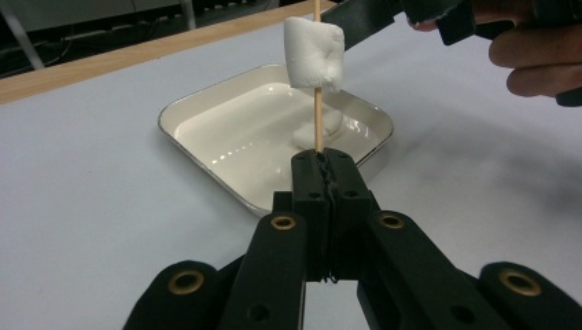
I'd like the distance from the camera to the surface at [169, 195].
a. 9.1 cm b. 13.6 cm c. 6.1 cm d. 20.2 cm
d. 20.2 cm
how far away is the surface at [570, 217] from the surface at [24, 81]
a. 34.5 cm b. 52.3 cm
b. 52.3 cm
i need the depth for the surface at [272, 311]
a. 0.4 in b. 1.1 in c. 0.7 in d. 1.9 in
d. 1.9 in
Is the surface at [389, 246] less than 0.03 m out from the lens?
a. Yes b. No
b. No
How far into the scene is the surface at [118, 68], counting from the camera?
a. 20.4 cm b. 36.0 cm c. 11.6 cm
b. 36.0 cm
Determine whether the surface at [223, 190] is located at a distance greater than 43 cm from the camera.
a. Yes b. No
b. No
